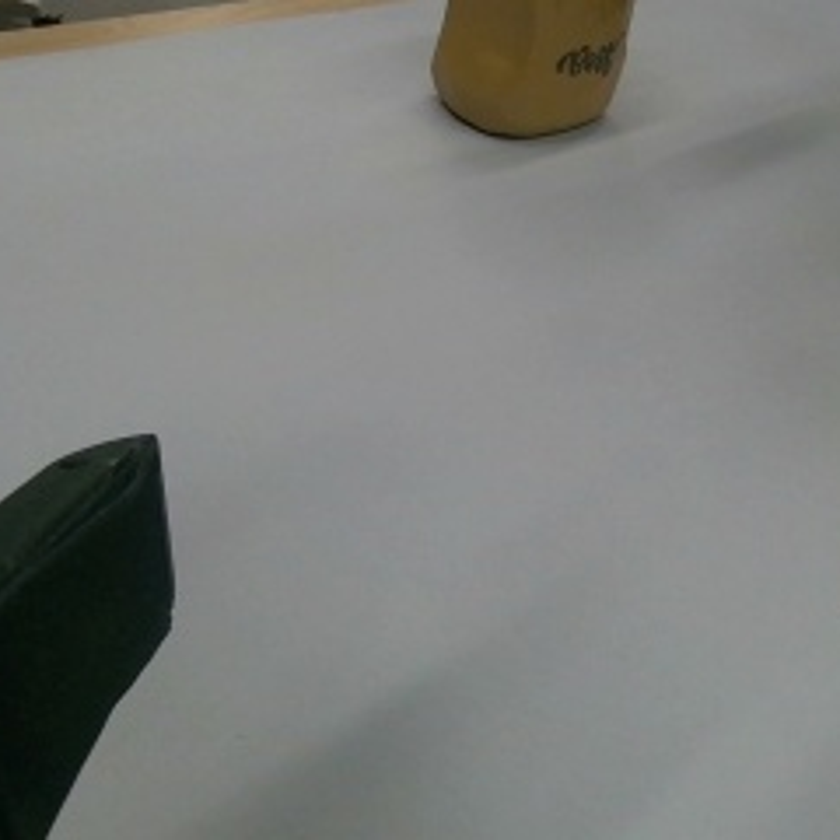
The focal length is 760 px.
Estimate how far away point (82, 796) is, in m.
0.127
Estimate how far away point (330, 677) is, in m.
0.147
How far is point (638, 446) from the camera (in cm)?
20.1
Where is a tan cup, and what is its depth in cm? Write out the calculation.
Position in the image: (530, 54)
Endpoints: (432, 68), (621, 68)
Span in the image = 621 - 432 = 189 px
Physical span ≈ 8.1 cm
Depth = focal length × physical span / span in the image = 760 × 8.1 / 189 = 32.6 cm
